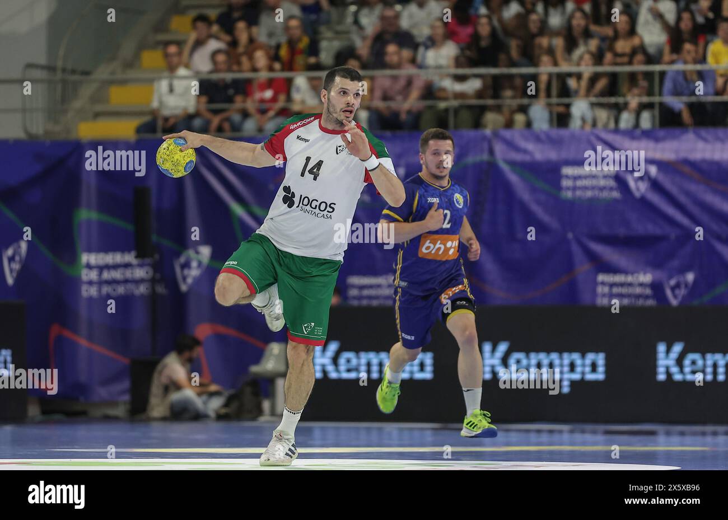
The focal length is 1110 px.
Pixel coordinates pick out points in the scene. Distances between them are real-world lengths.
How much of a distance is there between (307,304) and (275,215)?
693mm

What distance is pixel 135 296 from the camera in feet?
49.4

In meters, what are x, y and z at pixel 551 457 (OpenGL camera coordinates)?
(1.53, -1.61, -9.05)

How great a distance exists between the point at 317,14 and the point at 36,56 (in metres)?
4.37

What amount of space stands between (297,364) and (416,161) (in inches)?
271

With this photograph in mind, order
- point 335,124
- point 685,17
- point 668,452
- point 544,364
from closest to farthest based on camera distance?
point 335,124 < point 668,452 < point 544,364 < point 685,17

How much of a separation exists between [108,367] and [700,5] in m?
9.71

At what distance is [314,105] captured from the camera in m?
15.0

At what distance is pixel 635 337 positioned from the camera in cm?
1275

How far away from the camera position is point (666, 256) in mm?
14133

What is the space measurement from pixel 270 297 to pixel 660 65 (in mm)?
8556

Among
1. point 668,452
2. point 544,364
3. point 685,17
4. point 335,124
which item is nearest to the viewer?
point 335,124

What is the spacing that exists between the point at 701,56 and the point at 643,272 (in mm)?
3463

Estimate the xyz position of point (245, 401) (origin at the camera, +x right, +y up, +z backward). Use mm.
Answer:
(-1505, -1793, -14117)

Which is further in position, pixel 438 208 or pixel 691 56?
pixel 691 56

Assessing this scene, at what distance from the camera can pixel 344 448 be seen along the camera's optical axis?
987 centimetres

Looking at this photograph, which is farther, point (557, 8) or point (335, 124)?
point (557, 8)

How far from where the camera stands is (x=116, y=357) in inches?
591

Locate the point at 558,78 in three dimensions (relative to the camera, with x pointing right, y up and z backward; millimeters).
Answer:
(2710, 2534, -15469)

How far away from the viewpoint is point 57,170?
49.4 ft

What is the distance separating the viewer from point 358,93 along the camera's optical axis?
762 centimetres

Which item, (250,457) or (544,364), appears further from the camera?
(544,364)

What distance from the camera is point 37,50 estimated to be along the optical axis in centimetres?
1669
